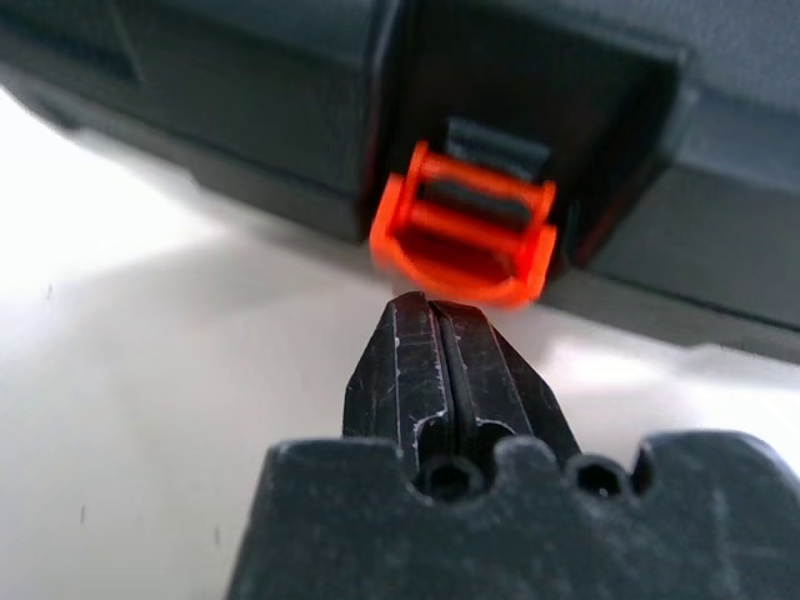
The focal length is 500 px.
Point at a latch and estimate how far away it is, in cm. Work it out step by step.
Position in the image: (464, 229)
Edge pixels: (378, 203), (550, 256)
Size in pixels = √((550 − 378)² + (256 − 203)²) = 180 px
Actual size ≈ 2.8 cm
Distance from the camera = focal length × actual size / size in pixels = 500 × 2.8 / 180 = 7.8 cm
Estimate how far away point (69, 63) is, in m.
0.076
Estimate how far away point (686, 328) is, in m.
0.094
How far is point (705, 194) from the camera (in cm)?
6.2
